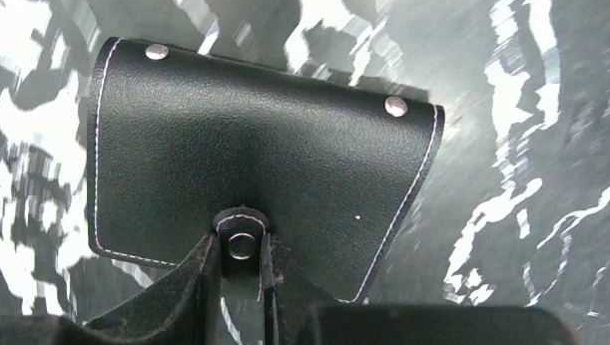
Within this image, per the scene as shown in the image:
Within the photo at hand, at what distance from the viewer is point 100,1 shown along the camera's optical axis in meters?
0.131

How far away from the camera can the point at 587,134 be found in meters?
0.154

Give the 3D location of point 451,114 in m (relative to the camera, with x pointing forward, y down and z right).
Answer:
(0.149, -0.019, 0.048)

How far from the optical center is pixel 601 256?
17.3 cm

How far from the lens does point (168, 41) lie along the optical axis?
13.7 centimetres

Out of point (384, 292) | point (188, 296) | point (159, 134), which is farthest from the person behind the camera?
point (384, 292)

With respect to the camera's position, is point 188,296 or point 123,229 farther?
point 123,229

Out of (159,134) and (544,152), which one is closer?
(159,134)

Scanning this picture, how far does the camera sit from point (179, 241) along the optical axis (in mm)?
145

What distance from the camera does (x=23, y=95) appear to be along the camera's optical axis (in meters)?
0.141

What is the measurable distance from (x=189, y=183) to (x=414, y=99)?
0.252ft

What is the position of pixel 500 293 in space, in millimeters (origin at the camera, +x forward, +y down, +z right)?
(180, 49, 78)

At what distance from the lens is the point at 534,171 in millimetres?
159

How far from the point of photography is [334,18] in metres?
0.136

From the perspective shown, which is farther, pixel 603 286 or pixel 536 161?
pixel 603 286

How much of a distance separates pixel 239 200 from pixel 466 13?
0.090 metres

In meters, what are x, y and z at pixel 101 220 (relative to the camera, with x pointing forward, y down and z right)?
(0.140, 0.016, -0.069)

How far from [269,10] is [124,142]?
2.36 inches

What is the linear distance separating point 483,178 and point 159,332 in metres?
0.131

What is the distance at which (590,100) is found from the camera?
14.9 cm

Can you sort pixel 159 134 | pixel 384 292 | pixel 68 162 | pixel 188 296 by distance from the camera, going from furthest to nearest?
pixel 384 292
pixel 68 162
pixel 159 134
pixel 188 296

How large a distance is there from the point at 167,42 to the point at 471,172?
113mm

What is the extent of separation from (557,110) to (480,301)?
3.15 inches
